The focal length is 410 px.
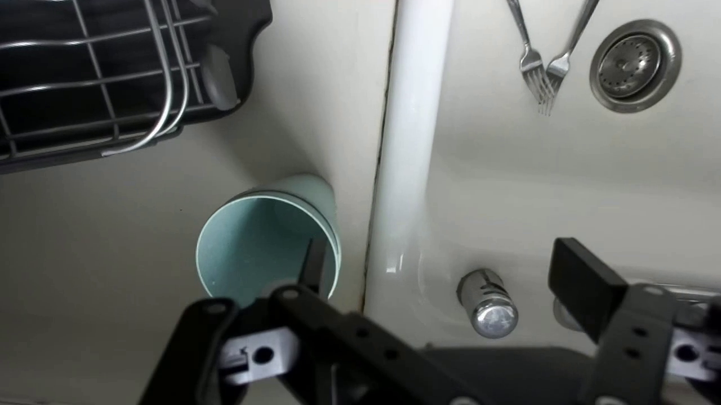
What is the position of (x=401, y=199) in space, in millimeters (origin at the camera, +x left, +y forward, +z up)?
(-34, 372, 5)

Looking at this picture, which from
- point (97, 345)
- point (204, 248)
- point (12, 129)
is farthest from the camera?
point (97, 345)

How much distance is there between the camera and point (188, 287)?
0.417m

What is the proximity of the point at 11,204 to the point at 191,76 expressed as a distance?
0.245 m

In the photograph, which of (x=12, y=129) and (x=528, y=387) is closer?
(x=528, y=387)

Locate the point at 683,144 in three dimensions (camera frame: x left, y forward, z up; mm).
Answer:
(-426, 551, 82)

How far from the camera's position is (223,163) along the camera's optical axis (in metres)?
0.380

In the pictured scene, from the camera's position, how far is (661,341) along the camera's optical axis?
88 mm

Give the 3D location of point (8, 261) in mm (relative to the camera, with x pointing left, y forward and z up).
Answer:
(357, 416, -56)

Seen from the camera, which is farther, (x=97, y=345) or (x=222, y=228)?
(x=97, y=345)

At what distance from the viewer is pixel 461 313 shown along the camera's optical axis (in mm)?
408

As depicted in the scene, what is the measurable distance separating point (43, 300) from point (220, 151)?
0.253m

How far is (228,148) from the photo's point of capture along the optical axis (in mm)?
376

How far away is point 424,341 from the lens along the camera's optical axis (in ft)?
1.367

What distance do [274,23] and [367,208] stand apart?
0.590ft

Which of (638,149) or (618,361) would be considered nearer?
(618,361)

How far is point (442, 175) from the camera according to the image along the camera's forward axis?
552mm

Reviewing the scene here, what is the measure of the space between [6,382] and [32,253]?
119mm

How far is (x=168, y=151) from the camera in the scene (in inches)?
14.91

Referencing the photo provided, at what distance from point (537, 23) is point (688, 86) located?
218 millimetres

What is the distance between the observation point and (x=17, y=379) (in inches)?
14.75

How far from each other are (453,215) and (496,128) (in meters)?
0.128

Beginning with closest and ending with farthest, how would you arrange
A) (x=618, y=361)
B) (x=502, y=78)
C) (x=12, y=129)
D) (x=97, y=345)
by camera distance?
(x=618, y=361), (x=12, y=129), (x=97, y=345), (x=502, y=78)
